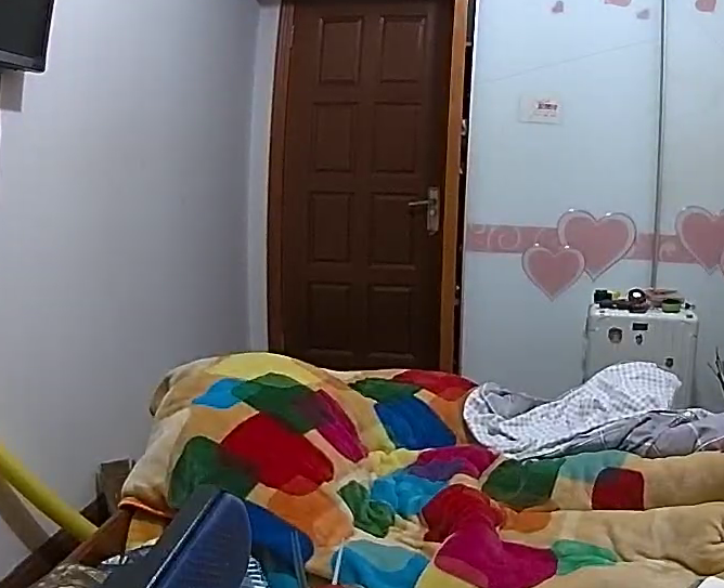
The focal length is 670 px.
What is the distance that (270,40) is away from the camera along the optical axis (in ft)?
9.725

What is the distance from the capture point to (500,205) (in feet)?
7.531

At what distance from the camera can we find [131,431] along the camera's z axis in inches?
81.59

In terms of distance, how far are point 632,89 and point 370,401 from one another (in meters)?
1.580

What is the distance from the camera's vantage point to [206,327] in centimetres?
268.5

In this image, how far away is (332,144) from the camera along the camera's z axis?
2.979 m

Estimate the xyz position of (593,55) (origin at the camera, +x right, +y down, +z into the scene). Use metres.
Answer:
(0.783, -0.853, 2.148)

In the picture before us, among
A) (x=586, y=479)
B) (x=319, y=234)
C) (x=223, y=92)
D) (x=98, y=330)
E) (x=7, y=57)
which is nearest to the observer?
(x=586, y=479)

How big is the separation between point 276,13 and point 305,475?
8.410ft

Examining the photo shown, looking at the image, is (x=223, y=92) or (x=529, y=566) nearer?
(x=529, y=566)

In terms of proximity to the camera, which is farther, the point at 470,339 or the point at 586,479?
the point at 470,339

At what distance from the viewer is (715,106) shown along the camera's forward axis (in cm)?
206.1

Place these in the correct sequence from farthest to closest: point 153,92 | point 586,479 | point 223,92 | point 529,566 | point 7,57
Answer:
1. point 223,92
2. point 153,92
3. point 7,57
4. point 586,479
5. point 529,566

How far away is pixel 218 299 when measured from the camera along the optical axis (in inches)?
109.79

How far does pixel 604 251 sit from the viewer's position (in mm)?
2226

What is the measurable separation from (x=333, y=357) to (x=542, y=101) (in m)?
1.516

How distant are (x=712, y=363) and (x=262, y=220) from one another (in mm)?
2036

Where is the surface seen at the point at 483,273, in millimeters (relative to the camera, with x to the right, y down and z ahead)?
(431, -74, 2338)

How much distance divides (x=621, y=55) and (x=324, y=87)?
1365 mm

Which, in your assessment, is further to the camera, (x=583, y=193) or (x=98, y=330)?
(x=583, y=193)

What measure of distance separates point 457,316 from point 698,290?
0.875 m

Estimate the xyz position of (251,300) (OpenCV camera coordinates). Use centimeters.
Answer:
(-52.6, 2.9, 314.7)

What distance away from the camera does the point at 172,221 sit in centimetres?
234.8
